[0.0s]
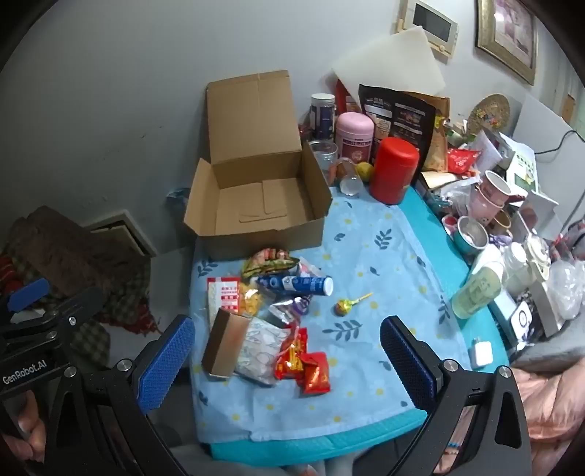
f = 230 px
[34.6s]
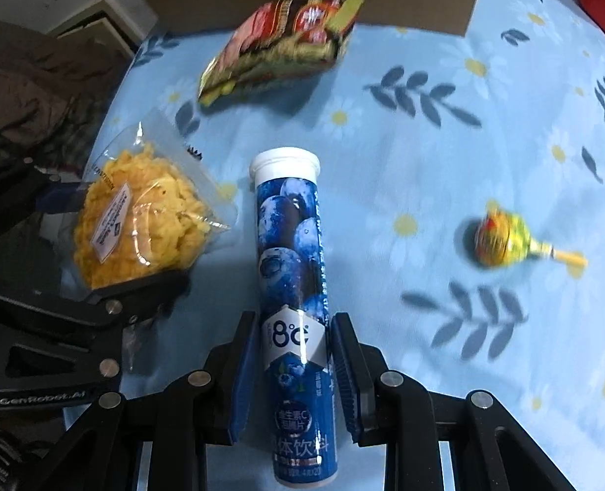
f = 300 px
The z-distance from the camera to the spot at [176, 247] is 131 millimetres.
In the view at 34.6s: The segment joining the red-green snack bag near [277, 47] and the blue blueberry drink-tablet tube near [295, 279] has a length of 105 millimetres.
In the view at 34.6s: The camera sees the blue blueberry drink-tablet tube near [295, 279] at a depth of 111 millimetres.
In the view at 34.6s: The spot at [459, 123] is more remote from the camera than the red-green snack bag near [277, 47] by 22 millimetres.
